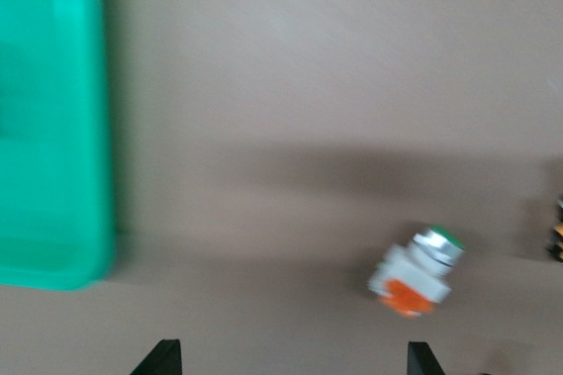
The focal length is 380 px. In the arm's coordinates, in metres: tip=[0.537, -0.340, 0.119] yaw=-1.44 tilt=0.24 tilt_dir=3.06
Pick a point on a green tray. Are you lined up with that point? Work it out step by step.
Green tray: pixel (55, 192)
Where the gripper would land: (314, 234)
Error right in the image ≈ -0.191 m
Error up in the image ≈ 0.033 m
Image right, in the arm's axes = (cos(yaw), sin(yaw)) = (cos(-1.44), sin(-1.44)) = (0.130, -0.991)
Image up, in the arm's axes = (-sin(yaw), cos(yaw)) = (0.991, 0.130)
Move = error right * image right + error up * image up = -0.191 * (0.130, -0.991) + 0.033 * (0.991, 0.130) = (0.008, 0.194) m
Goal = tip + move = (0.537, -0.340) + (0.008, 0.194) = (0.545, -0.146) m
Length of the move = sqrt(0.008^2 + 0.194^2) = 0.194 m
Lined up (within 0.02 m)? 0.194 >= 0.02, so no
